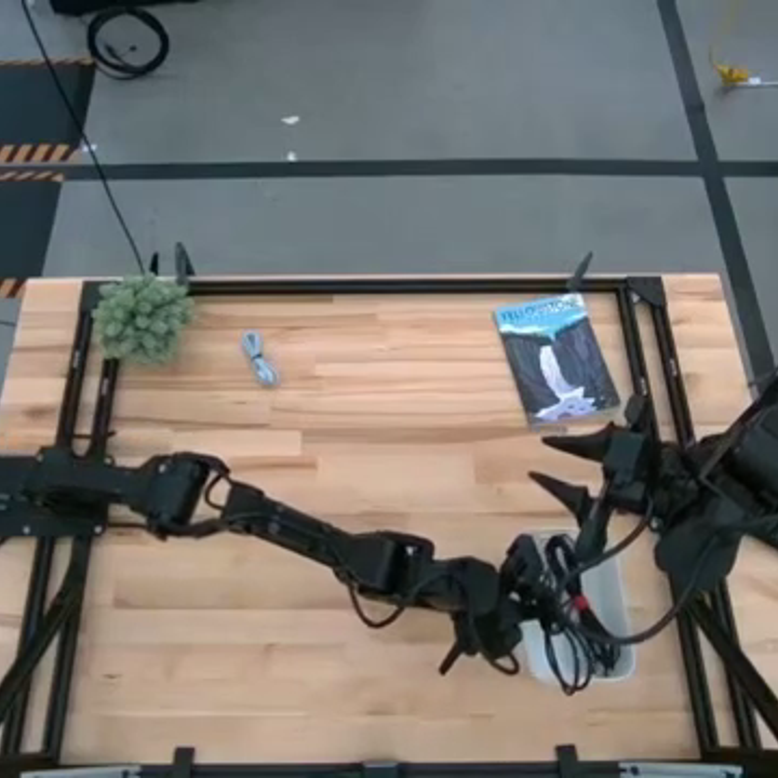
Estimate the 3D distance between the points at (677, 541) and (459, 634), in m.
0.382
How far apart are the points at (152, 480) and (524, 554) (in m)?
0.434
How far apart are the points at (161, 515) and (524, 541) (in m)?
0.420
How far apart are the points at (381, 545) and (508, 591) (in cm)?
17.4
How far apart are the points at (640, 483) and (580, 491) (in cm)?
6.8
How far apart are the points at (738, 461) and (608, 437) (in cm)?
13.0
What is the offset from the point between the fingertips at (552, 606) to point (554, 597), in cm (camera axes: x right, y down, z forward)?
-0.3, -1.8, -2.2
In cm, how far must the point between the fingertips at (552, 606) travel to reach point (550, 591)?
3.0
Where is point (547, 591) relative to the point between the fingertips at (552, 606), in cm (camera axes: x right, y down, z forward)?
-1.1, -2.6, -2.1
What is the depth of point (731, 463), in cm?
62.7
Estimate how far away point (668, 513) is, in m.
0.667
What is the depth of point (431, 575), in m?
0.745
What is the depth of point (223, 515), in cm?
72.4
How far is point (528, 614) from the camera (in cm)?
88.9
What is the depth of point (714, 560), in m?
0.584
